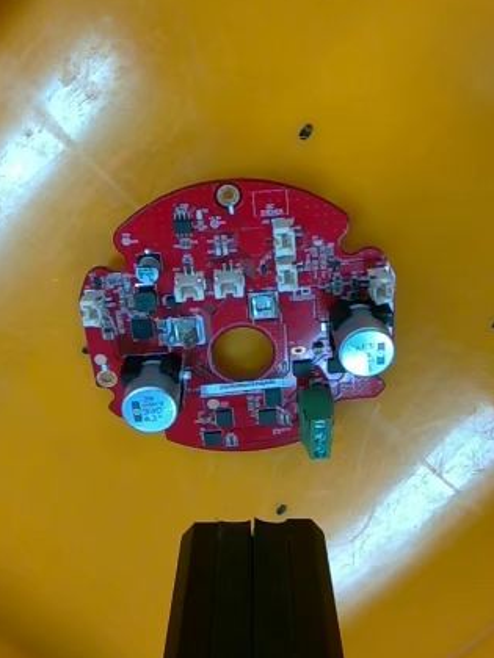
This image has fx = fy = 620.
**Question:** Find the depth of the round red circuit board at (237, 314).
**Answer:** 18.1 centimeters

**Question:** Distance of the point at (250, 30) from the lens?
**Answer:** 16.2 centimeters

**Question:** I need the actual distance from the point at (253, 133) to the round red circuit board at (237, 314), not the on-screen one.
**Answer:** 5.2 centimeters

**Question:** How far away from the viewer does the point at (68, 198) sit?
**Answer:** 17.7 centimeters

